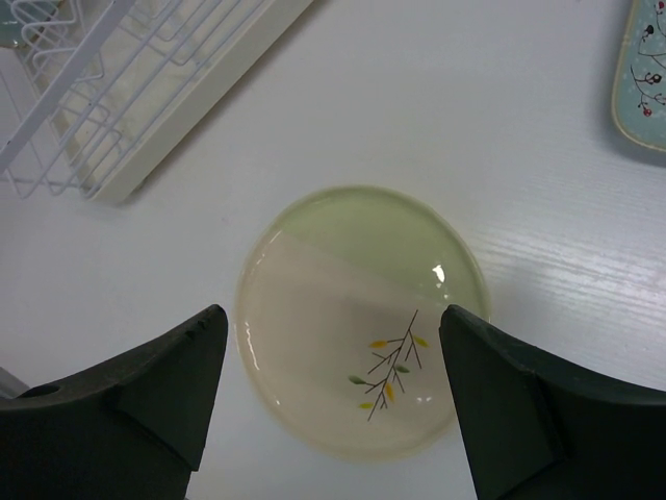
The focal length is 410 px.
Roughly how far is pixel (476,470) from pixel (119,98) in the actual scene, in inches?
18.3 inches.
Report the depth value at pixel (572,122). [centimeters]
27.1 centimeters.
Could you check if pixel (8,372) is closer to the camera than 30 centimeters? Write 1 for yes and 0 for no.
0
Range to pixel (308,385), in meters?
0.335 meters.
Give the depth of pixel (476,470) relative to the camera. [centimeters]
11.2 centimeters.
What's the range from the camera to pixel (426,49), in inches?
12.4 inches.
